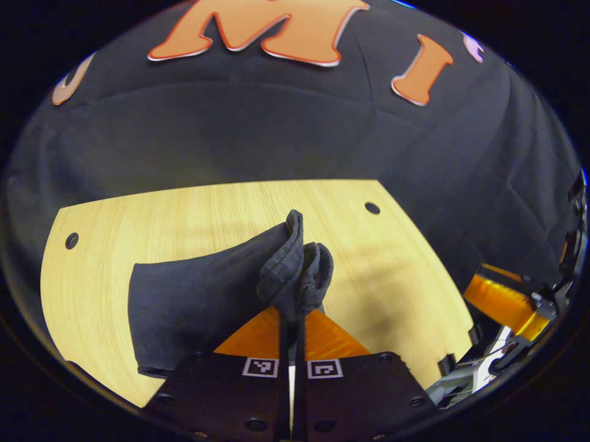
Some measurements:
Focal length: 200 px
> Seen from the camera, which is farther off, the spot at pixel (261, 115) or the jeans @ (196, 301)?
spot at pixel (261, 115)
